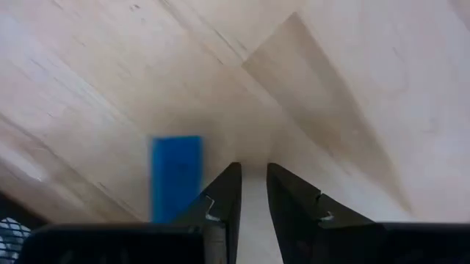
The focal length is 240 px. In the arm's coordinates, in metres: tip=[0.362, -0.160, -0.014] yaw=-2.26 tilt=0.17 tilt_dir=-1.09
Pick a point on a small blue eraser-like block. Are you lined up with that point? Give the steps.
Small blue eraser-like block: at (177, 176)
Spot straight below the gripper: (258, 175)
Gap right in the image ≈ -0.037 m
Gap up in the image ≈ 0.001 m
Image right, in the arm's axes = (cos(yaw), sin(yaw)) = (cos(-2.26), sin(-2.26)) = (-0.636, -0.772)
Image up, in the arm's axes = (-sin(yaw), cos(yaw)) = (0.772, -0.636)
Move = gap right × image right + gap up × image up = -0.037 × (-0.636, -0.772) + 0.001 × (0.772, -0.636) = (0.024, 0.028) m
New position = tip + move = (0.362, -0.160) + (0.024, 0.028) = (0.386, -0.132) m
Length of the move = √(0.024² + 0.028²) = 0.037 m
Lined up (within 0.02 m)? 0.037 ≥ 0.02, so no
